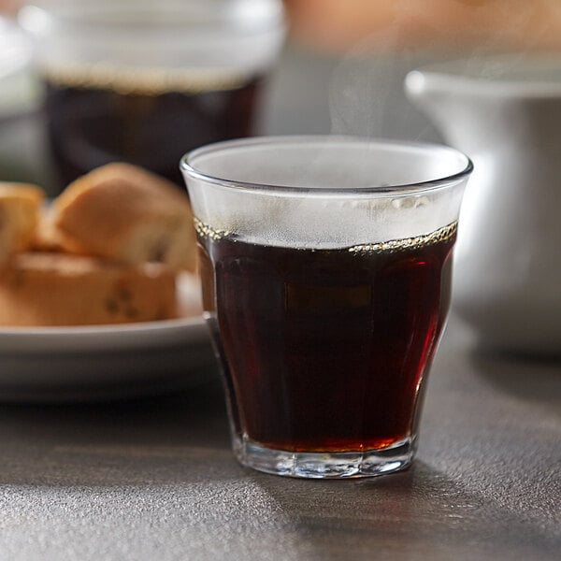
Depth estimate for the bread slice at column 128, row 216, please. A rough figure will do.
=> Its depth is about 59 cm.
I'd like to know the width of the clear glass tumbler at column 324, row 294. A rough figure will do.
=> Somewhere near 7 cm.
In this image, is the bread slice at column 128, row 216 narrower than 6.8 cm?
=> yes
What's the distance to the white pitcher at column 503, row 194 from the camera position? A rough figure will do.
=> Somewhere near 59 cm.
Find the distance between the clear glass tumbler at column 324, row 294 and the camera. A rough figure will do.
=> The clear glass tumbler at column 324, row 294 sits about 47 cm away.
